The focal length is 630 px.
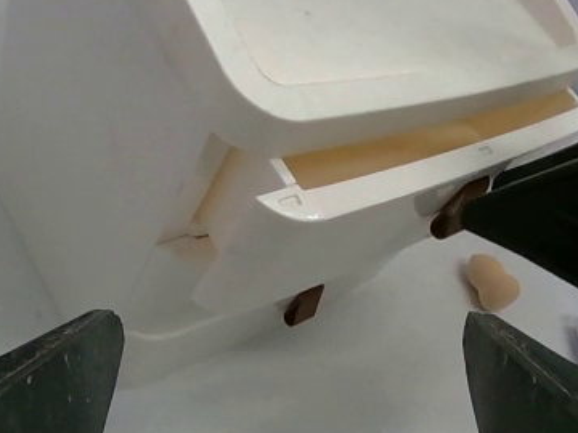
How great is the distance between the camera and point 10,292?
397mm

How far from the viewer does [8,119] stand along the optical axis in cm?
37.6

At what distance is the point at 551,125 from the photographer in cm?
34.0

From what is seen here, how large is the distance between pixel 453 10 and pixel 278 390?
0.27 metres

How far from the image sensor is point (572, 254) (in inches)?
9.98

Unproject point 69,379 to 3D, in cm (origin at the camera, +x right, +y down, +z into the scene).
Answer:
(-4.2, 3.1, 12.0)

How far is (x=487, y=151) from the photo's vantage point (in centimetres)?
29.7

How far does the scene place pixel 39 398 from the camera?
0.11 metres

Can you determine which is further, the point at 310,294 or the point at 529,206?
the point at 310,294

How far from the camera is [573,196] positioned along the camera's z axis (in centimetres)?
24.7

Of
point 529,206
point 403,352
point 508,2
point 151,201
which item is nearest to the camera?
point 529,206

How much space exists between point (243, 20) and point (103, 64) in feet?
0.22

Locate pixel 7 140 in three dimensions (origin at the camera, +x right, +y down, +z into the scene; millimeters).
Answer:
(-169, -45, 387)

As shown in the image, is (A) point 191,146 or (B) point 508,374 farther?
(A) point 191,146

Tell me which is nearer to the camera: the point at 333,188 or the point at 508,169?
the point at 333,188

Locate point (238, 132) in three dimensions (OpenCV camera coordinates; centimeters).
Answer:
(-1.7, -2.9, 22.1)

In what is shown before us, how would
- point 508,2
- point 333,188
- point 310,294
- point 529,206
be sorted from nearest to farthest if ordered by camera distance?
point 333,188
point 529,206
point 508,2
point 310,294

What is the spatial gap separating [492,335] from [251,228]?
120mm

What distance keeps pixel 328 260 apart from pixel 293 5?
0.11 meters

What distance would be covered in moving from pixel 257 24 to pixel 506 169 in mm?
144

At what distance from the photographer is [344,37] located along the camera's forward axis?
10.99 inches

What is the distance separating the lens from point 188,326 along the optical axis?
341 mm

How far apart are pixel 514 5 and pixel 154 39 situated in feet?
0.79
